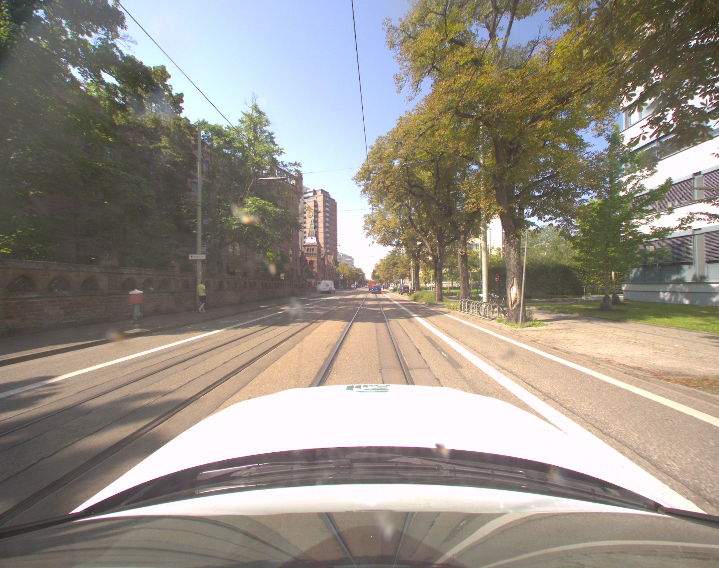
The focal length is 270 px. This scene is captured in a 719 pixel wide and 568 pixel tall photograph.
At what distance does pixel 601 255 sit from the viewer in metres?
12.1

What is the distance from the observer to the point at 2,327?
7511mm

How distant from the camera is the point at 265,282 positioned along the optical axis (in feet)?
86.3

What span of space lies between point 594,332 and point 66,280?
1738 cm

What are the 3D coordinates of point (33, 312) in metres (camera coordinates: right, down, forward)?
(-10.20, 0.91, 8.30)

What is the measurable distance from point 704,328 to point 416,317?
349 inches

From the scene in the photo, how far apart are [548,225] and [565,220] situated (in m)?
0.68

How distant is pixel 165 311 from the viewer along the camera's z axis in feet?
44.2

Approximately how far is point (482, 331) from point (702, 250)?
15.7 metres

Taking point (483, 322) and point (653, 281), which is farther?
point (653, 281)

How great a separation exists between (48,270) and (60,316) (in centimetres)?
154

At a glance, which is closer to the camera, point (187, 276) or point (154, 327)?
point (154, 327)

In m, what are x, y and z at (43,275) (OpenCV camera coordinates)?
(-10.19, -0.21, 8.55)

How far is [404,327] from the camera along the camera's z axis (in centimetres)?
939

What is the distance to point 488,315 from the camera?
11525 millimetres

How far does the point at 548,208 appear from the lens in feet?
34.7

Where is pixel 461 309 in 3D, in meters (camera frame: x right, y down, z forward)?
(5.31, 1.47, 14.79)

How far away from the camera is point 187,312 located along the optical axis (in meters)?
14.9

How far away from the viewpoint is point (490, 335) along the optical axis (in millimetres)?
8086

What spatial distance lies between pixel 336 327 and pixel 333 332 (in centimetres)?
98

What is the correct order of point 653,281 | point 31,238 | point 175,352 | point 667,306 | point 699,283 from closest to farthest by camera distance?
point 175,352 → point 31,238 → point 667,306 → point 699,283 → point 653,281

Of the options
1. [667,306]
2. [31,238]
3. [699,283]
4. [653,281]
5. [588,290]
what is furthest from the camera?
[588,290]

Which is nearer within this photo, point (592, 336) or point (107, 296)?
point (592, 336)
